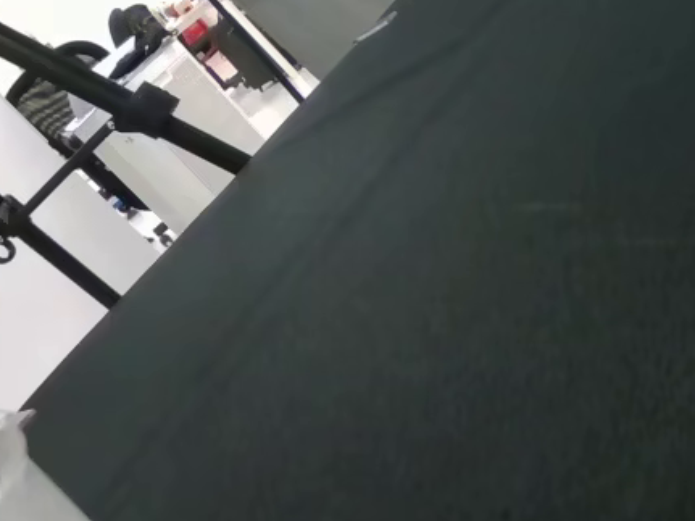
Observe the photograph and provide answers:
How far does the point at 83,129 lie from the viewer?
2.826 m

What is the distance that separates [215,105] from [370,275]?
8.892 feet

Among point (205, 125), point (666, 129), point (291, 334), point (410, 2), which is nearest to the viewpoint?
point (666, 129)

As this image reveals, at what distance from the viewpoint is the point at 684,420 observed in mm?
187

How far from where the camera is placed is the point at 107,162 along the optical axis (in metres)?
3.134

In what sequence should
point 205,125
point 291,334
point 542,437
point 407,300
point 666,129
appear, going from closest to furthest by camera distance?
point 542,437 → point 666,129 → point 407,300 → point 291,334 → point 205,125

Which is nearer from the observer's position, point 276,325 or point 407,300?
point 407,300

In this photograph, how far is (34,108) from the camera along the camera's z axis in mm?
3206

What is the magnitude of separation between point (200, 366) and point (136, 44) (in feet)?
8.903

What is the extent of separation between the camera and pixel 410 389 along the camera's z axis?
0.277 metres

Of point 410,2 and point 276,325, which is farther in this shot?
point 410,2

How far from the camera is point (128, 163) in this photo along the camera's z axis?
10.238 feet

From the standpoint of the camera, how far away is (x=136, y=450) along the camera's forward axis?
0.404 metres

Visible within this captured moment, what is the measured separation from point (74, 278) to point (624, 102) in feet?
2.766

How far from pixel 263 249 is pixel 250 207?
0.106 metres

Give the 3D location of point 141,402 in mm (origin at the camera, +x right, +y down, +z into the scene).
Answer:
(-91, 63, 452)

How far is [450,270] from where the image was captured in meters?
0.320

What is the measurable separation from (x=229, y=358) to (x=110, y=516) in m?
0.076

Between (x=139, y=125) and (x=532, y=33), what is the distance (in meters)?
0.379

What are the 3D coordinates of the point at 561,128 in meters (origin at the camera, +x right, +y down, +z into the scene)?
(0.077, -0.047, 0.347)

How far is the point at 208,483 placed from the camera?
328 millimetres

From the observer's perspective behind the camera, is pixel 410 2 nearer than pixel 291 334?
No

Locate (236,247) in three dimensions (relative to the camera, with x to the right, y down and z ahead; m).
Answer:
(-0.062, -0.007, 0.555)
